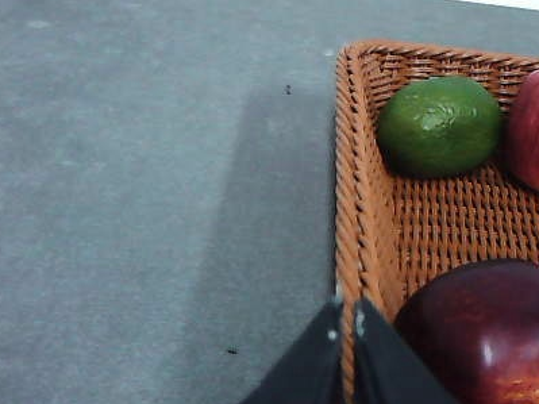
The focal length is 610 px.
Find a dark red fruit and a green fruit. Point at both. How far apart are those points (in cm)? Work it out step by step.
Dark red fruit: at (499, 341), depth: about 19.3 cm
Green fruit: at (441, 127), depth: about 33.4 cm
Difference in the image plane: about 7.7 cm
Depth difference = 33.4 - 19.3 = 14.1 cm
Distance = sqrt(difference in the image plane^2 + depth difference^2) = sqrt(7.7^2 + 14.1^2) = 16.1 cm
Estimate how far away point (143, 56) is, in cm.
49.0
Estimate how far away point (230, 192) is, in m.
0.351
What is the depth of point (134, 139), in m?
0.385
